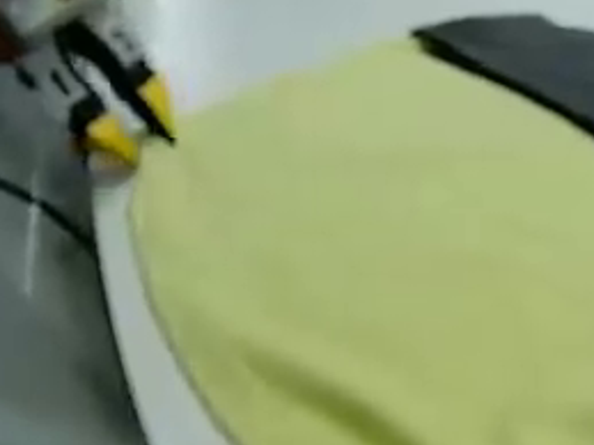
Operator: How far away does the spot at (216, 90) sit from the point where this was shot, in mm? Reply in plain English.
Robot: Seen from the camera, the spot at (216, 90) lies at a depth of 387 millimetres.
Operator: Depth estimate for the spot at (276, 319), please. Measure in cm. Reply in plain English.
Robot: The z-distance from the camera to the spot at (276, 319) is 17.5 centimetres.
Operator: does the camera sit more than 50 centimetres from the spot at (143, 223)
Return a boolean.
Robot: false
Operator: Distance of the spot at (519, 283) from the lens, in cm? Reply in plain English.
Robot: Along the camera's viewing axis, the spot at (519, 283) is 16.0 centimetres out.
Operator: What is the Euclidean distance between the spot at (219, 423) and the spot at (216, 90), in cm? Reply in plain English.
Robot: The distance from the spot at (219, 423) to the spot at (216, 90) is 29.8 centimetres.
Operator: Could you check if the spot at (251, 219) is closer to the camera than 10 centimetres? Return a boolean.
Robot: false
